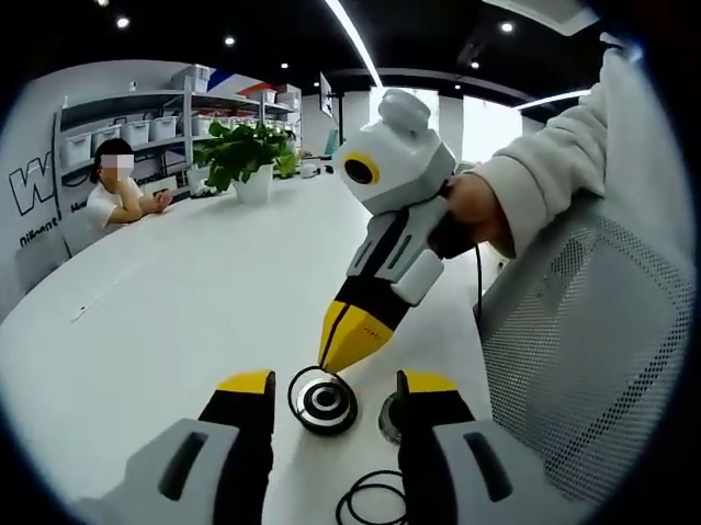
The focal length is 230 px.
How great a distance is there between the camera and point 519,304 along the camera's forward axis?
0.200 m

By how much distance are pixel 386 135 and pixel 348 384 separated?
188 mm

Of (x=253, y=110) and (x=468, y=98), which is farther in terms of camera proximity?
(x=468, y=98)

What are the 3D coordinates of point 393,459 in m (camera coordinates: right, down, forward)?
(0.030, 0.133, 0.112)

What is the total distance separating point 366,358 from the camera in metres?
0.195

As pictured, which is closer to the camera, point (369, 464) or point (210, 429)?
point (210, 429)

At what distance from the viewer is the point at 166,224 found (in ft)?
1.948

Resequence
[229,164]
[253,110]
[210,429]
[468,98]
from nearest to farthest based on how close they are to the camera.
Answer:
1. [210,429]
2. [229,164]
3. [253,110]
4. [468,98]

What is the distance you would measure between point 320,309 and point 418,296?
149 millimetres

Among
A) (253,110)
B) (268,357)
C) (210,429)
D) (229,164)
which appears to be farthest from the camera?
(253,110)

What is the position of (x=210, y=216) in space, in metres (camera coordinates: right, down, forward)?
(-0.440, -0.147, 0.621)

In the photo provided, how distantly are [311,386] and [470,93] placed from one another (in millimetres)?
6177

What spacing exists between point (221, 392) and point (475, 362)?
0.689 feet

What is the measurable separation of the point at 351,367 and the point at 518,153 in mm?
249

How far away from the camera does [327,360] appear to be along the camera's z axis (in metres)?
0.136

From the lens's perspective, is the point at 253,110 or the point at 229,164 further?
the point at 253,110

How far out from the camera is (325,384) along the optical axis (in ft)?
0.495

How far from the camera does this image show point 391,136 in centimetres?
13.1

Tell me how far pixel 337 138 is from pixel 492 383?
211.7 centimetres

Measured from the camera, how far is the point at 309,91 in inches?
177.78

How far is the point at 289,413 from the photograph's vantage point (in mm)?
144

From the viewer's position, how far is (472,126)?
13.846 feet

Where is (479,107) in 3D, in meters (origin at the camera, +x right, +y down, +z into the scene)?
(3.092, -3.684, 3.933)
